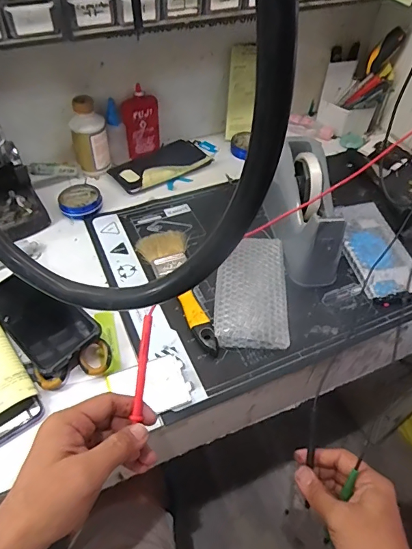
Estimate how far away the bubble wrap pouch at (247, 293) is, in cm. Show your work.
Opposite edges: (252, 237), (253, 349)
Physical size ≈ 14.2 cm
Size in pixels = sqrt((253 - 252)^2 + (349 - 237)^2) = 112 px
Focal length ≈ 420 px
Depth = focal length * physical size / size in pixels = 420 * 14.2 / 112 = 53.2 cm
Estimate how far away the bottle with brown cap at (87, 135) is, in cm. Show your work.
Opposite edges: (82, 94), (96, 176)
Physical size ≈ 12.8 cm
Size in pixels = sqrt((96 - 82)^2 + (176 - 94)^2) = 83 px
Depth = focal length * physical size / size in pixels = 420 * 12.8 / 83 = 64.8 cm
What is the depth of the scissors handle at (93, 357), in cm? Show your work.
Opposite edges: (97, 339), (97, 376)
Physical size ≈ 4.1 cm
Size in pixels = 376 - 339 = 37 px
Depth = focal length * physical size / size in pixels = 420 * 4.1 / 37 = 46.5 cm
